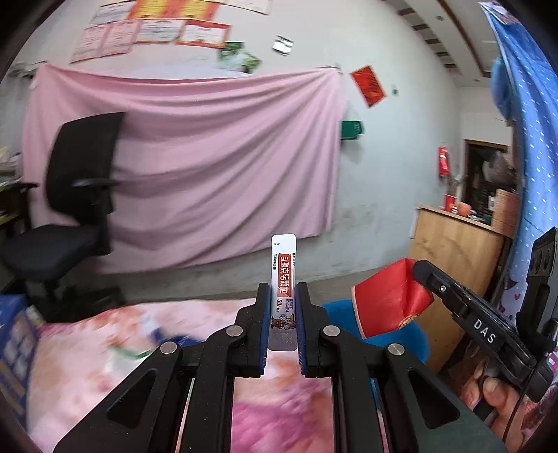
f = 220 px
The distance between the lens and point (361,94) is 127.8 cm.
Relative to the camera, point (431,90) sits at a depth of 169.0 cm.
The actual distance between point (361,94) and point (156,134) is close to 141.0 cm.
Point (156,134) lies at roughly 79.1 cm from the camera.
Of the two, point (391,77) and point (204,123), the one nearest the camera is point (204,123).
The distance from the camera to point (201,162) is 91.3 cm.
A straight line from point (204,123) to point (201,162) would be 19.9 cm long.
